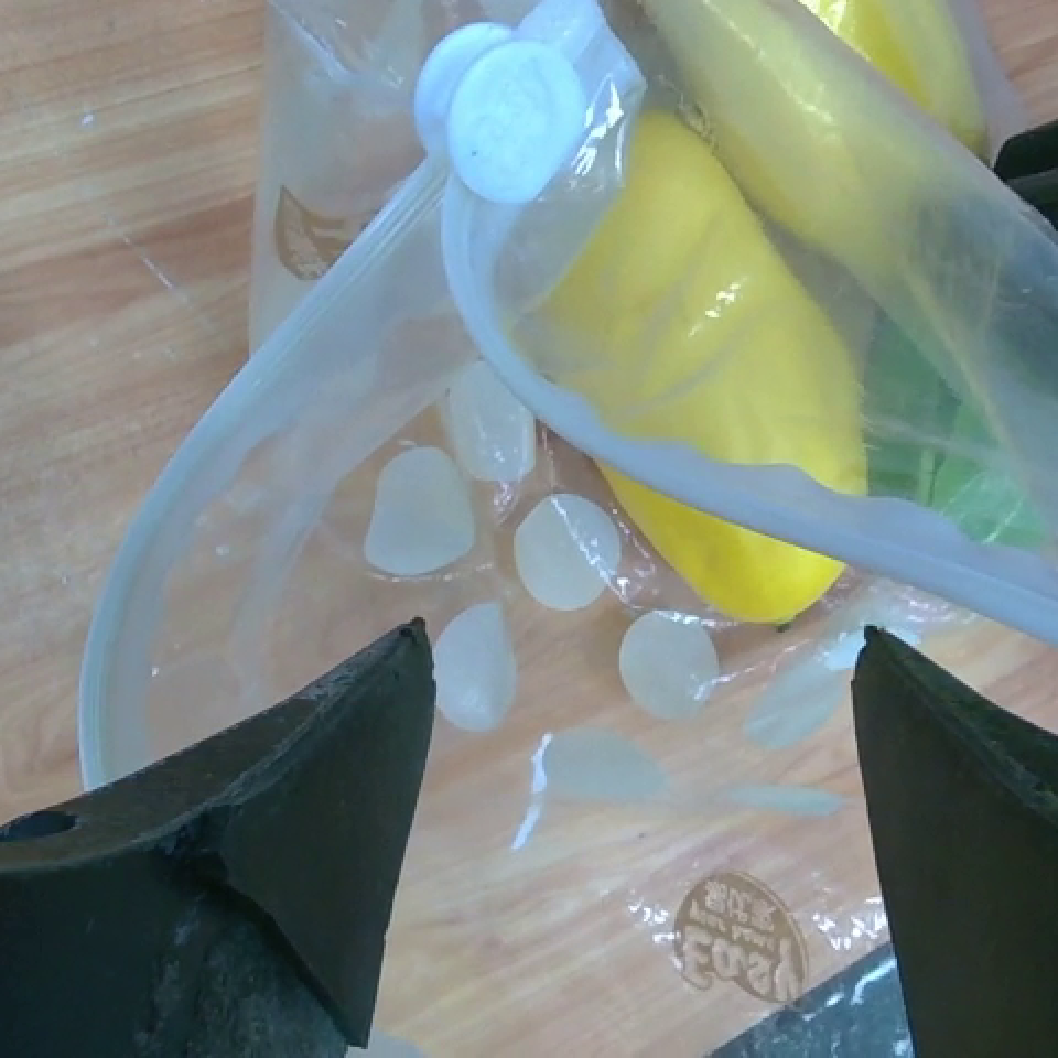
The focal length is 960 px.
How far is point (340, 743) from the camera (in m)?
0.103
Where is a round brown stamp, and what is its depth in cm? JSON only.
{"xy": [735, 926], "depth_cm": 29.1}
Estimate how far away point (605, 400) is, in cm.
20.1
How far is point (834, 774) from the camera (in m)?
0.295
